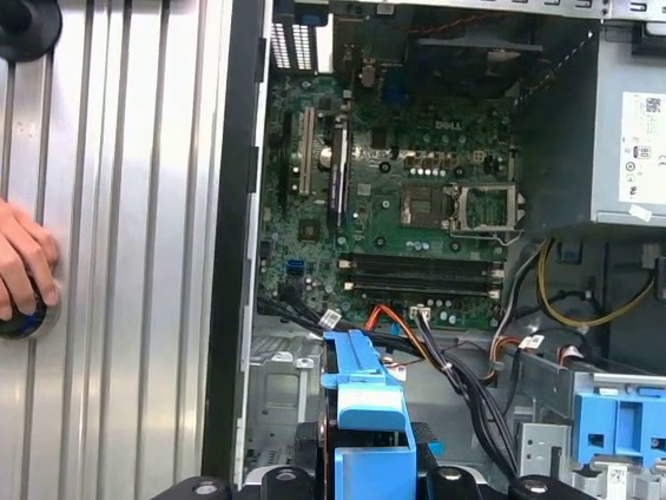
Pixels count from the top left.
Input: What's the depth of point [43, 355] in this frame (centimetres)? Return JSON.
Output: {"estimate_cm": 47.7}
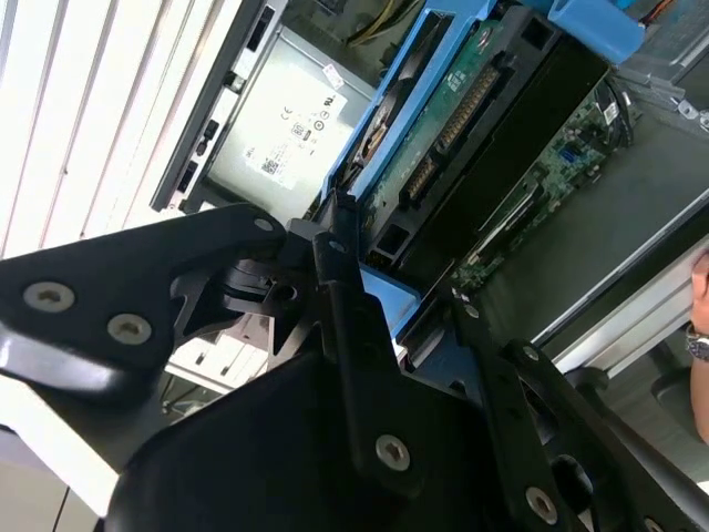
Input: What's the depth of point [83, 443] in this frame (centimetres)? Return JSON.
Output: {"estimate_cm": 5.9}
